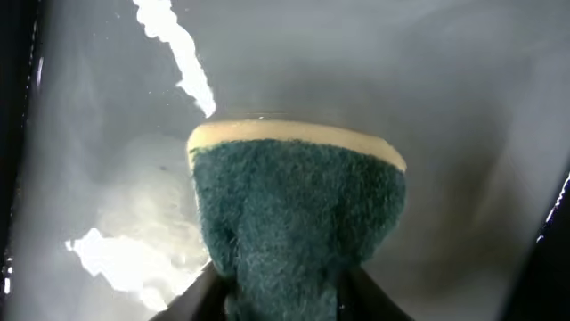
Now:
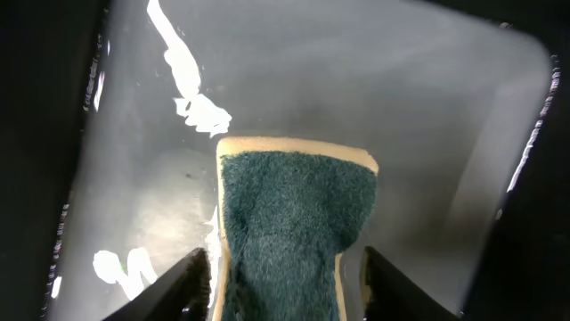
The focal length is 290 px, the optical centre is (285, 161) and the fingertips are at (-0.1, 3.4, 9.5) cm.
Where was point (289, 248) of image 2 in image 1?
[286, 270]
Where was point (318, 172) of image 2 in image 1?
[327, 169]
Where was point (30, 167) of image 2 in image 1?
out of view
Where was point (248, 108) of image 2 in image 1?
[238, 76]
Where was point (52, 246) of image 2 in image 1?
[4, 247]
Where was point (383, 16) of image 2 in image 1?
out of view
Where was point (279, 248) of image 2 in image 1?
[273, 270]
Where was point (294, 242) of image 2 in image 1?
[293, 262]
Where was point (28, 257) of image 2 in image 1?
out of view
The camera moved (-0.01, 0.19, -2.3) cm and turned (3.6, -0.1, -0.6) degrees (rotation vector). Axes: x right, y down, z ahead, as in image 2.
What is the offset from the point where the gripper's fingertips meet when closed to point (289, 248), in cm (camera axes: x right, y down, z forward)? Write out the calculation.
In image 1: (286, 270)
Lens distortion: small
Without the rotation = (286, 270) rotated by (-3.6, 0.1, 0.6) degrees = (285, 291)
Shift in y = 291 - 248 = 43 px
Pixels from centre = 291 - 161 = 130 px
Depth = (focal length * move down - pixels from centre * move ahead) / shift = (290 * 0.19 - 130 * (-2.3)) / 43 = (55.1 - (-299)) / 43 = 354.1 / 43 = 8.2 cm
Right of the camera = (x - centre x) * depth / focal length = (289 - 285) * 8.2 / 290 = 0.1 cm
Down from the camera = (y - centre y) * depth / focal length = (248 - 161) * 8.2 / 290 = 2.5 cm
Offset = (right, down, depth) - fingertips = (0.1, 2.5, 8.2) - (-0.1, 3.4, 9.5) = (0.2, -0.9, -1.3) cm
Between the fingers? maybe
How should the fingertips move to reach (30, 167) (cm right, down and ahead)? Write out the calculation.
In image 1: out of view, so can't triangulate
Depth by eye: about 9.5 cm
Right of the camera = (x - centre x) * depth / focal length = (30 - 285) * 9.5 / 290 = -8.4 cm
Down from the camera = (y - centre y) * depth / focal length = (167 - 161) * 9.5 / 290 = 0.2 cm
Offset = (right, down, depth) - fingertips = (-8.4, 0.2, 9.5) - (-0.1, 3.4, 9.5) = (-8.3, -3.2, 0.0) cm
Between the fingers? no
